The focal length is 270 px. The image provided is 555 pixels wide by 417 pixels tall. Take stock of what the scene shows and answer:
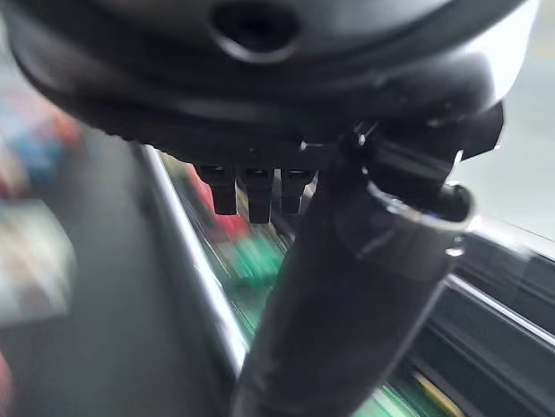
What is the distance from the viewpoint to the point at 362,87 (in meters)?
0.048

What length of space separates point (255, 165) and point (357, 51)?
0.142 feet

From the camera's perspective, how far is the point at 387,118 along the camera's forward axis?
54 millimetres

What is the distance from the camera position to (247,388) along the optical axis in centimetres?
9.4

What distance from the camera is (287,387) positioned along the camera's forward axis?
0.268 feet

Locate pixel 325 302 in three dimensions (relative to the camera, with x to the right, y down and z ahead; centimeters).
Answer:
(1.2, 2.4, 6.7)

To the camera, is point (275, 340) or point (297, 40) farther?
point (275, 340)

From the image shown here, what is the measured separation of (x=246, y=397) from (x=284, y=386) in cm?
2.3

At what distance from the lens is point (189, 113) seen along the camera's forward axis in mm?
55

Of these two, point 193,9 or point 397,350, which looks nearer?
point 193,9

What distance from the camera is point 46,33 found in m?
0.046

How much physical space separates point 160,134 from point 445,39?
56mm

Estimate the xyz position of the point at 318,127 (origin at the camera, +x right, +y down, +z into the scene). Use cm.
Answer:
(0.9, -1.7, 5.6)

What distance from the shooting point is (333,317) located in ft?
0.223

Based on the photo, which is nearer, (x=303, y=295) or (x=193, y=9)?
(x=193, y=9)

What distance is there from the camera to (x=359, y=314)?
0.214 ft

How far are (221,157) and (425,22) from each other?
5.2cm

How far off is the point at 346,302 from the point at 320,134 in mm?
40

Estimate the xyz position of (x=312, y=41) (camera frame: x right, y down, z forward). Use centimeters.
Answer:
(0.6, -2.6, 4.4)

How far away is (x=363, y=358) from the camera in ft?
0.226
